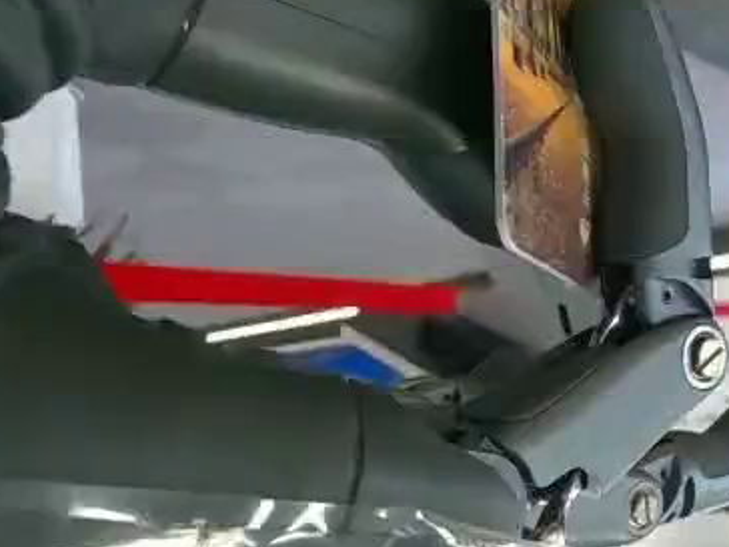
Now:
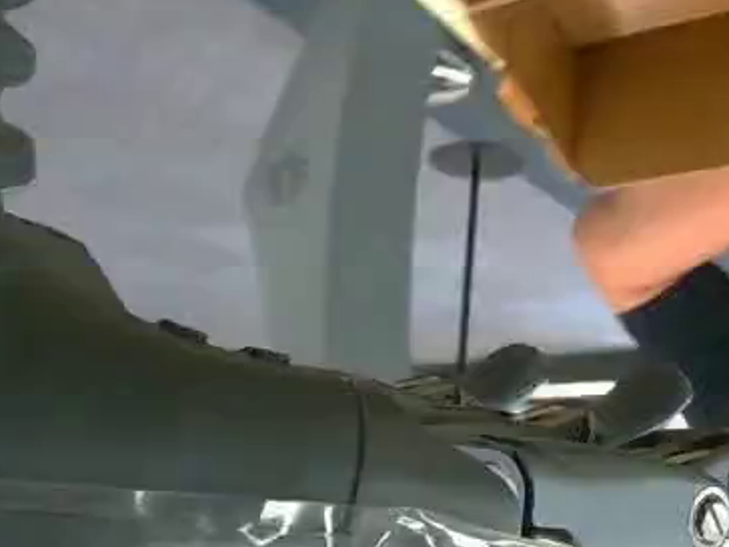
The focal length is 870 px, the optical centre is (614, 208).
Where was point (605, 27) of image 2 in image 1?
out of view
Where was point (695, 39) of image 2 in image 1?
out of view
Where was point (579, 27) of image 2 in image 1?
out of view
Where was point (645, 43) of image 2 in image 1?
out of view
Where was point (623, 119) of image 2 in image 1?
out of view
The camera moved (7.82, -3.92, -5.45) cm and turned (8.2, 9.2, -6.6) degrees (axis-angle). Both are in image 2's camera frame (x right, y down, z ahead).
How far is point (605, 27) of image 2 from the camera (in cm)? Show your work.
Match in image 1: out of view, so can't triangulate
Estimated depth ≈ 34.1 cm
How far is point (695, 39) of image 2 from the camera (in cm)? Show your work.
Match in image 1: out of view, so can't triangulate
Estimated depth ≈ 32.9 cm
